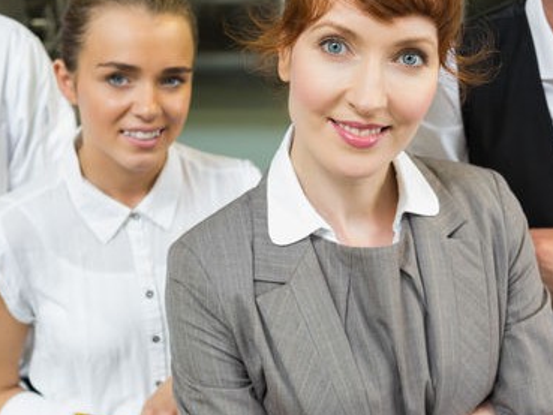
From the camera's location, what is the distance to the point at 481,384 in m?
1.04

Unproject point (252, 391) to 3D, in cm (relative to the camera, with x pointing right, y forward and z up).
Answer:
(-2, 99, -19)

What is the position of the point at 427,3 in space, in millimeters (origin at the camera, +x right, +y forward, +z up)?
(143, 887, 193)

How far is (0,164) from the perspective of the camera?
67.1 inches

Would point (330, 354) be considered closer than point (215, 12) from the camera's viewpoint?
Yes

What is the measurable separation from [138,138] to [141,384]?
1.19 ft

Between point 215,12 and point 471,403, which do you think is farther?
point 215,12

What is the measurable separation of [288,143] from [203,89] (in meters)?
3.24

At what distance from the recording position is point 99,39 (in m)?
1.28

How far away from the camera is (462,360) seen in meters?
1.01

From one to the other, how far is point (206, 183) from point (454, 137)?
14.8 inches

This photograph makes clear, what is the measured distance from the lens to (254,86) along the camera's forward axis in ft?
13.8

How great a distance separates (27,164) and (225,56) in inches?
104

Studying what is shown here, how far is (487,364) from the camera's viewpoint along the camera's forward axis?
40.7 inches

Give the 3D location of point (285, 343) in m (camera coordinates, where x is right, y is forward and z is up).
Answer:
(0.01, 0.96, -0.14)

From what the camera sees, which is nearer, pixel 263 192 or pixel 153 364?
pixel 263 192

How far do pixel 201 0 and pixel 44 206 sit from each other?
2953 millimetres

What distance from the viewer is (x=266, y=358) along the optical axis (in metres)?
0.96

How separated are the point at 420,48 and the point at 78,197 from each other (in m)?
0.61

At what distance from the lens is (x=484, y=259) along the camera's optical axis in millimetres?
1033

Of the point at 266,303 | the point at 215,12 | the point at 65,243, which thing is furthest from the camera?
the point at 215,12

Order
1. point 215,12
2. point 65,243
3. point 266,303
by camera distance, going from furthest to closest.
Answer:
point 215,12 > point 65,243 > point 266,303

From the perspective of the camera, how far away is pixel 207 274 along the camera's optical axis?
963 millimetres
